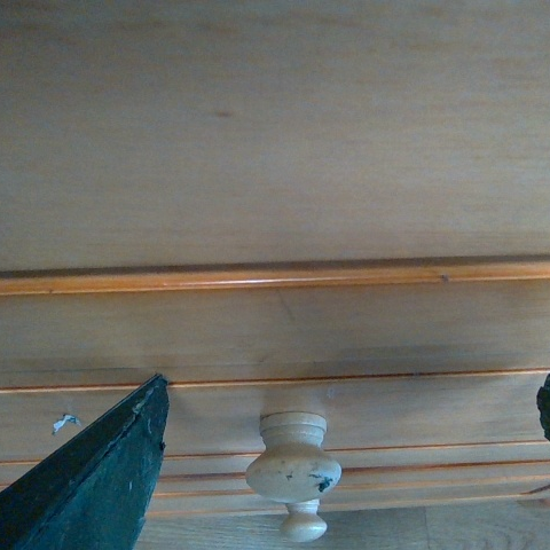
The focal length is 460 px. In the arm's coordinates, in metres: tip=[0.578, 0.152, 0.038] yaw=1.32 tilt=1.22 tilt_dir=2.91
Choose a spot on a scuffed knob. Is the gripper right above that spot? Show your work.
Scuffed knob: at (292, 464)
Where the gripper would land: (342, 382)
Gap right in the picture ≈ -0.013 m
Gap up in the picture ≈ -0.011 m
Picture right, in the arm's axes = (cos(yaw), sin(yaw)) = (cos(1.32), sin(1.32)) = (0.248, 0.969)
Picture up, in the arm's axes = (-sin(yaw), cos(yaw)) = (-0.969, 0.248)
Move = gap right × picture right + gap up × picture up = -0.013 × (0.248, 0.969) + (-0.011) × (-0.969, 0.248) = (0.007, -0.015) m
New position = tip + move = (0.578, 0.152) + (0.007, -0.015) = (0.585, 0.137) m
Distance to move = √(0.007² + (-0.015)²) = 0.017 m
Lined up (within 0.02 m)? 0.017 < 0.02, so yes
